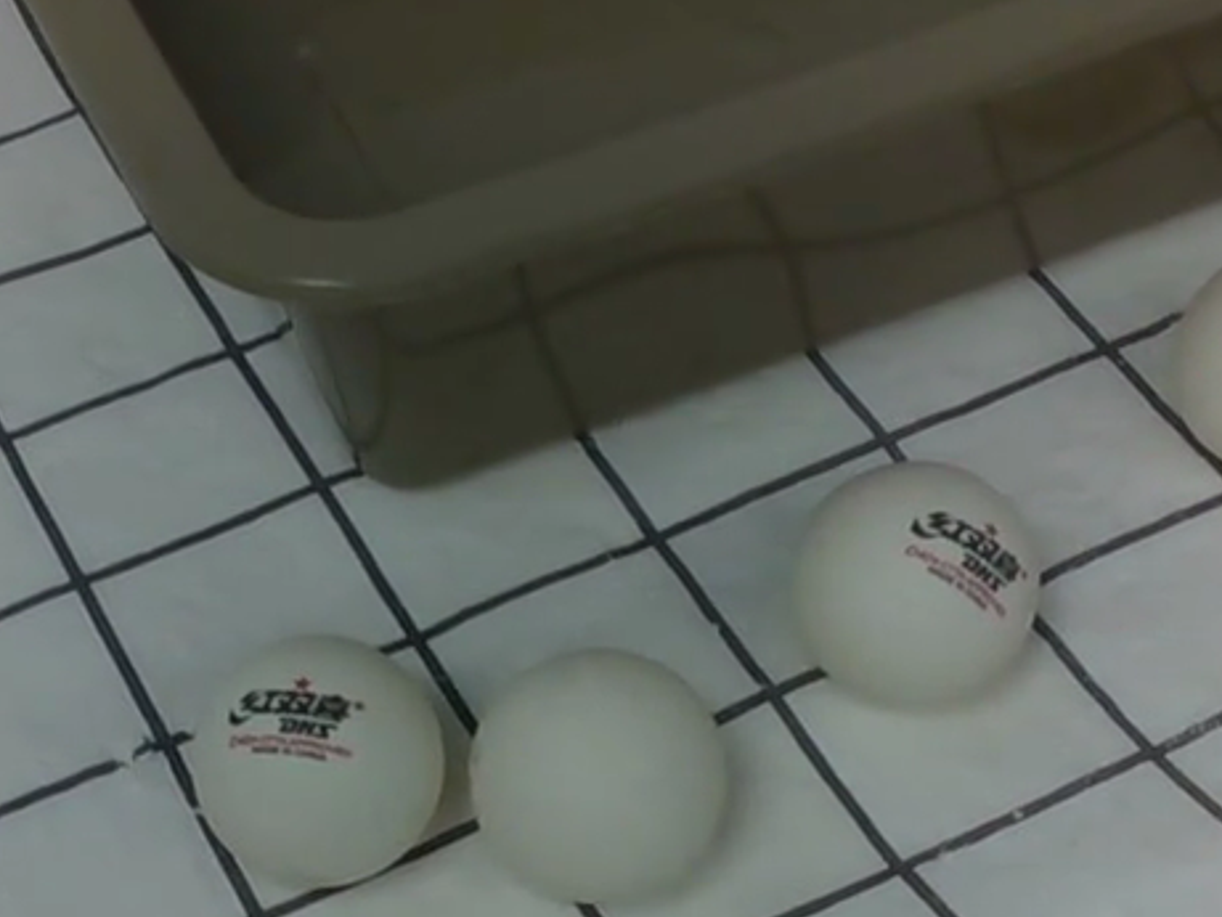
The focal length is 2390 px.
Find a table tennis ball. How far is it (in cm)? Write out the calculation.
Location: (592, 754)
Opposite edges: (473, 776), (730, 776)
Apparent span = 730 - 473 = 257 px
True span ≈ 3.9 cm
Depth = focal length × true span / apparent span = 2390 × 3.9 / 257 = 36.3 cm
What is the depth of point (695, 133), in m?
0.35
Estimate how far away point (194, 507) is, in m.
0.43
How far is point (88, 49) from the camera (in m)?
0.37
